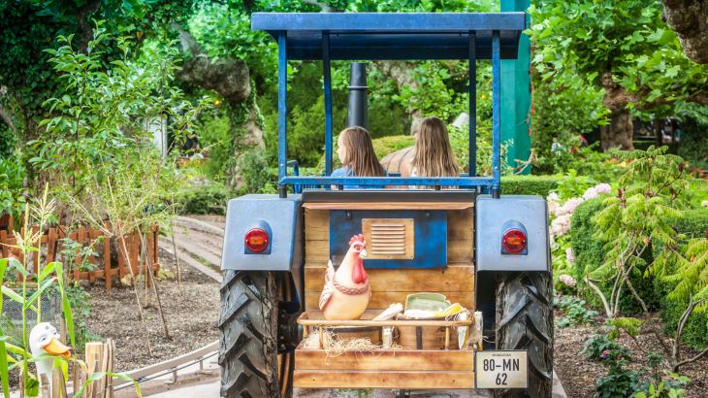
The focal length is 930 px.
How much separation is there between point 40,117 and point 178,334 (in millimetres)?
2848

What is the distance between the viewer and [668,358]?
6184 millimetres

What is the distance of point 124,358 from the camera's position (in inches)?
298

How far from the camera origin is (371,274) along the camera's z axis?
5059mm

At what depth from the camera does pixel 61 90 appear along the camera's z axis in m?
9.55

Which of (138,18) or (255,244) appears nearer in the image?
(255,244)

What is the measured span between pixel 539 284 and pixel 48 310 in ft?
11.6

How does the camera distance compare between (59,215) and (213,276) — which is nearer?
(59,215)

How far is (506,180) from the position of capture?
14070mm

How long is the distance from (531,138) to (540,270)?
12715 mm

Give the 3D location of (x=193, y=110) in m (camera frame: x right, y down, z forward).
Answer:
(-1.49, -0.82, 8.64)

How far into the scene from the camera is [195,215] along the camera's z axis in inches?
850

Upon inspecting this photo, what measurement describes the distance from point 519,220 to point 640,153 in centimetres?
221

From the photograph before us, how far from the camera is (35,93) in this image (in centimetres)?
962

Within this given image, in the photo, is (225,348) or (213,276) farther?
(213,276)

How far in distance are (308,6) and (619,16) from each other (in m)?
10.6

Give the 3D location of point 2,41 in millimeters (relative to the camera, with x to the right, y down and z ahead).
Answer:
(-3598, -1613, 9523)

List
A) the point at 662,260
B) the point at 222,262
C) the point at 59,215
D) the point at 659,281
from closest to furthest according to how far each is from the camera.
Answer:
the point at 222,262 < the point at 662,260 < the point at 659,281 < the point at 59,215

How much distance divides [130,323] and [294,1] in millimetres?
9734

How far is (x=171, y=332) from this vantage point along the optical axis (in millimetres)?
8742

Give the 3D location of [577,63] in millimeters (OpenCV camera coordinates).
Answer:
(1874, -1134, 7801)

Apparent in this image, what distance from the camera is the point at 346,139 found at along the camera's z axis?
6.16 m

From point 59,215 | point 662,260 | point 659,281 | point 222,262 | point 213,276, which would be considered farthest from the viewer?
point 213,276
